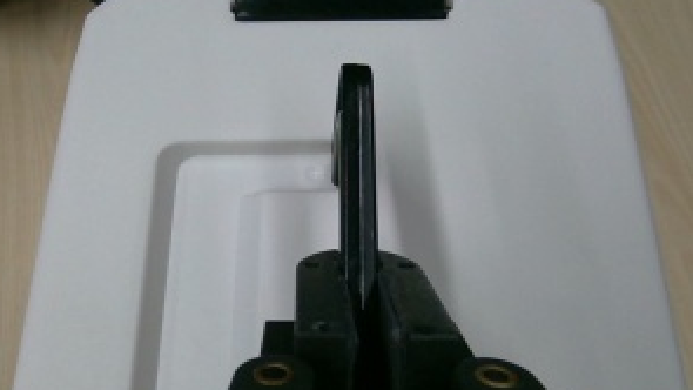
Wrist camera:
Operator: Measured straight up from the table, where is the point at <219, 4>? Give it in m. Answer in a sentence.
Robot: The point at <219, 4> is 0.200 metres above the table.
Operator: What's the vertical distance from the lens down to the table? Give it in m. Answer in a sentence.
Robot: The lens's height over the table is 0.334 metres.
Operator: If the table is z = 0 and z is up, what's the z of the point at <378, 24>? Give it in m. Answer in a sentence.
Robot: Relative to the table, the height of the point at <378, 24> is 0.199 metres.
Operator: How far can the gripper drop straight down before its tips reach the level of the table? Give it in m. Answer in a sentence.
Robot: The fingertips are 0.224 metres off the table.
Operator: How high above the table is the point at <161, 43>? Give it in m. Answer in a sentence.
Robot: The point at <161, 43> is 0.198 metres above the table.
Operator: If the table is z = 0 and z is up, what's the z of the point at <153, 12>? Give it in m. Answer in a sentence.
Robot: Relative to the table, the height of the point at <153, 12> is 0.199 metres.
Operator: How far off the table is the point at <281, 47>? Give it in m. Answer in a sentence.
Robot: Relative to the table, the height of the point at <281, 47> is 0.199 metres.
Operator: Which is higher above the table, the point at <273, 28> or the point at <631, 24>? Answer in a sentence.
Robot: Of the point at <273, 28> and the point at <631, 24>, the point at <273, 28> is higher.
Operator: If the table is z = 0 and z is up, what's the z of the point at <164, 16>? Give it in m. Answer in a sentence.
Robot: The point at <164, 16> is 0.199 metres above the table.
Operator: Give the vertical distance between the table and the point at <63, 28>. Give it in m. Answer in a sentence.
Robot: Relative to the table, the height of the point at <63, 28> is 0.000 metres.
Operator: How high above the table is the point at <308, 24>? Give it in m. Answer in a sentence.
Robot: Measured up from the table, the point at <308, 24> is at 0.200 metres.
